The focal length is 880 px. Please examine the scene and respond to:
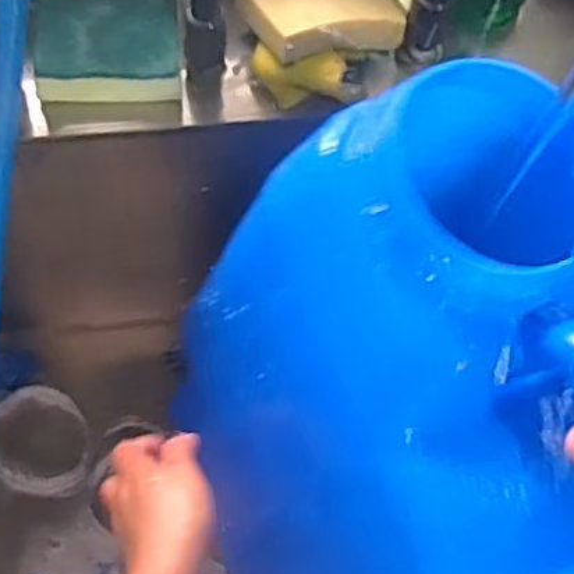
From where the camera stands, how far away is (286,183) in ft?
1.428

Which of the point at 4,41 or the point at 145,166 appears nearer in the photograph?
the point at 4,41

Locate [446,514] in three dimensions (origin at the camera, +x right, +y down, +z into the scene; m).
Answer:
(0.072, 0.104, 0.415)

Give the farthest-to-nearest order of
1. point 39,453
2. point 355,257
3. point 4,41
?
point 39,453 → point 4,41 → point 355,257

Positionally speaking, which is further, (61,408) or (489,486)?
(61,408)

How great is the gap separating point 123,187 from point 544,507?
0.563 meters

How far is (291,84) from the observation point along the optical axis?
1.916 ft

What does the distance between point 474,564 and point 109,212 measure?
0.560 meters

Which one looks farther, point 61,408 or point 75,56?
point 61,408

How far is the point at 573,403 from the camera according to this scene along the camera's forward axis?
391mm

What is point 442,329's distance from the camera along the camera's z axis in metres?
0.408

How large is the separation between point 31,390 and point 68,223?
167 mm

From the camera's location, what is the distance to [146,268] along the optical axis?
88.2 cm

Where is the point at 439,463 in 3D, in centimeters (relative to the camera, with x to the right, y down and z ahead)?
(7.0, 8.2, 42.0)

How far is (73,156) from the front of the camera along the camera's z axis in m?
0.842

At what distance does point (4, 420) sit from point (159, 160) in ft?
0.966

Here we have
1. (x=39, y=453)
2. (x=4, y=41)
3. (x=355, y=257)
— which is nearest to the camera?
(x=355, y=257)

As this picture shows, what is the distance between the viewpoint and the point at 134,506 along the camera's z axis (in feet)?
1.613

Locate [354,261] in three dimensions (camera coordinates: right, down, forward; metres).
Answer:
(0.030, -0.012, 0.408)

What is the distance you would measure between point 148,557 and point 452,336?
0.195 meters

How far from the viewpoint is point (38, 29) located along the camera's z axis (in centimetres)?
58.1

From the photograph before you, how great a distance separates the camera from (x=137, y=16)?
1.956 feet

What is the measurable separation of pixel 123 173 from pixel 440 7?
38.6 cm
